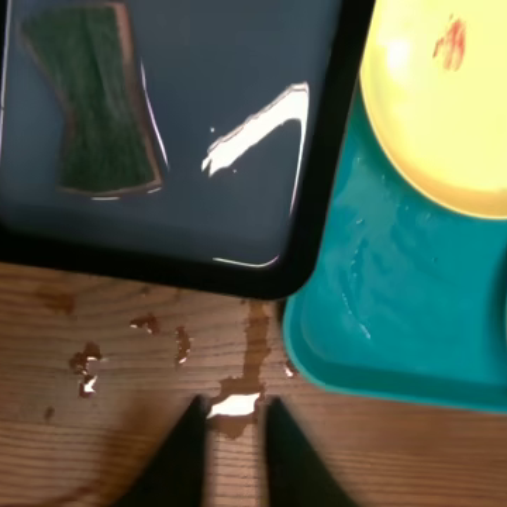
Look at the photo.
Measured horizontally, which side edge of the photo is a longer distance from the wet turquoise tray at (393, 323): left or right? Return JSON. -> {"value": "left"}
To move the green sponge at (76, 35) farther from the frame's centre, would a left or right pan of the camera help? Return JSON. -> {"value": "right"}
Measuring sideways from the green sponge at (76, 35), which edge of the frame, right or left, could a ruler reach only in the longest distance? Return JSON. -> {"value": "right"}
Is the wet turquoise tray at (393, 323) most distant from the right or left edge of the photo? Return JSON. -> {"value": "left"}
